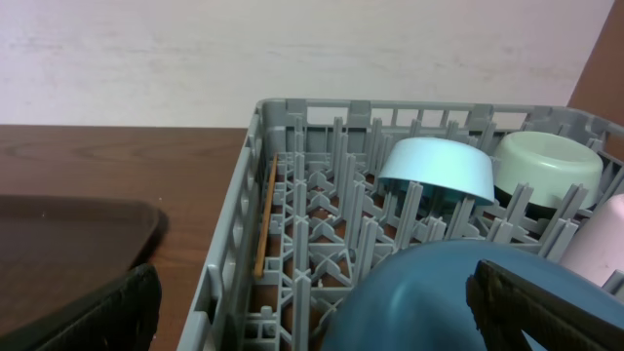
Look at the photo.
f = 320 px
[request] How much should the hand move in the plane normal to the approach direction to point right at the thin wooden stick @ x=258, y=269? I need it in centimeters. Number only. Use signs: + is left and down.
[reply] (4.7, 12.7)
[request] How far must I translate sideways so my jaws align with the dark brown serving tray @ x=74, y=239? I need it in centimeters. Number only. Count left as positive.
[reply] 25.0
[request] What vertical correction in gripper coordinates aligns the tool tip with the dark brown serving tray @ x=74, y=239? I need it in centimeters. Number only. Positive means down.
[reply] 13.0
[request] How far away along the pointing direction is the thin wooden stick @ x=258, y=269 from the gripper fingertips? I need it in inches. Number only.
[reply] 6.0
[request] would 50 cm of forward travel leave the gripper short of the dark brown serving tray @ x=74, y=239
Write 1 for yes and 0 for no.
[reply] 0
